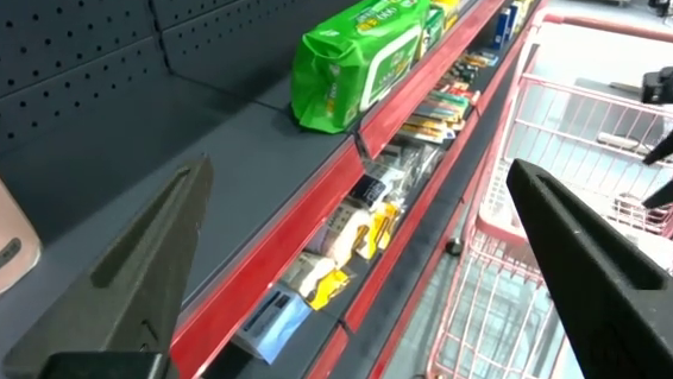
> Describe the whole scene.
Dark grey shelves with red front edges run diagonally through the view, with a green package on the upper shelf and various small packaged goods below. A pinkish-red wire shopping cart stands on the right. Two dark gripper jaws reach in from the left and right sides.
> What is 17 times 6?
17 times 6 is 102.
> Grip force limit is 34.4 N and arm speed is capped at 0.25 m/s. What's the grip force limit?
The grip force limit is 34.4 N.
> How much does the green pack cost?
Can't tell from the photo.
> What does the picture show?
A gripper's two dark jaws in front of store-style shelves with red edges, with a shopping cart alongside.
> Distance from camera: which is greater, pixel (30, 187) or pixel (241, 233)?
pixel (30, 187)
